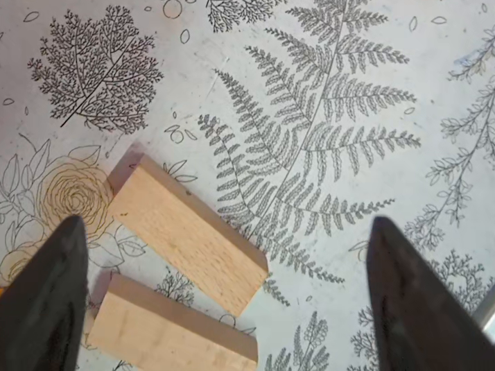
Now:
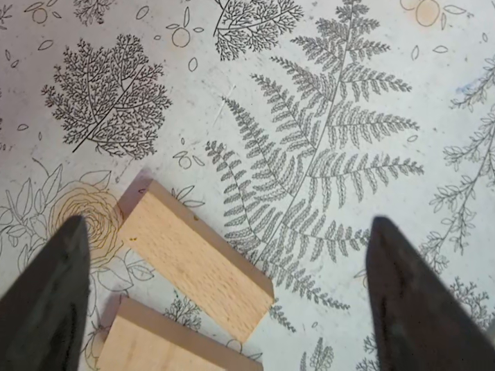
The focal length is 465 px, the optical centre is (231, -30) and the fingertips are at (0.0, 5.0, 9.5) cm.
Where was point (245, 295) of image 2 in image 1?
[238, 270]
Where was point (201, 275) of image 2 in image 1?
[194, 250]
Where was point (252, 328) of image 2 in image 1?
[245, 302]
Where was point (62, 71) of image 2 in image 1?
[49, 43]
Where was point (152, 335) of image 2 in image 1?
[144, 311]
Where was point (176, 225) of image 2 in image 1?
[168, 200]
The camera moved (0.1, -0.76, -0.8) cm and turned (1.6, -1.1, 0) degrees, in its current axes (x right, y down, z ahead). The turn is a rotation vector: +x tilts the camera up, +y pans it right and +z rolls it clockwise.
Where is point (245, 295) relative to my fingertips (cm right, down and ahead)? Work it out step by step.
In image 1: (238, 270)
Lens distortion: small
With the camera's turn undone = (238, 270) rotated by (-1.6, 1.1, 0) degrees = (247, 289)
Parallax in y = 289 - 295 = -6 px, too small to triangulate
Depth ≈ 21.2 cm
Right of the camera ≈ 0.6 cm
Down from the camera ≈ 13.9 cm
From the fingertips = (right, down, depth) - fingertips = (0.6, 13.9, 21.2) - (0.0, 5.0, 9.5) = (0.6, 8.9, 11.7) cm
Between the fingers? no
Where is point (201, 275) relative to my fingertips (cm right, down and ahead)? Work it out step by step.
In image 1: (194, 250)
Lens distortion: small
With the camera's turn undone = (194, 250) rotated by (-1.6, 1.1, 0) degrees = (202, 268)
Parallax in y = 268 - 275 = -7 px, too small to triangulate
Depth ≈ 21.3 cm
Right of the camera ≈ -1.4 cm
Down from the camera ≈ 13.1 cm
From the fingertips = (right, down, depth) - fingertips = (-1.4, 13.1, 21.3) - (0.0, 5.0, 9.5) = (-1.4, 8.1, 11.8) cm
Between the fingers? no
